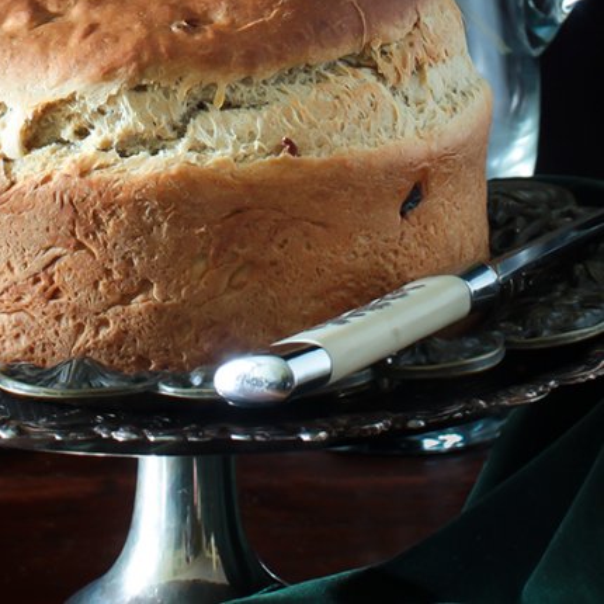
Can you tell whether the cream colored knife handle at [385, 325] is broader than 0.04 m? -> No.
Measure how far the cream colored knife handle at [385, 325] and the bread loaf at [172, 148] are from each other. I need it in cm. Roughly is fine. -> The distance separating the cream colored knife handle at [385, 325] and the bread loaf at [172, 148] is roughly 10 cm.
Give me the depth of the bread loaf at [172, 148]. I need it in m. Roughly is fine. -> Looking through the camera, the bread loaf at [172, 148] is about 0.82 m away.
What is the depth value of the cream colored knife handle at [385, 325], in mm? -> From the viewpoint of this photo, the cream colored knife handle at [385, 325] is 771 mm away.
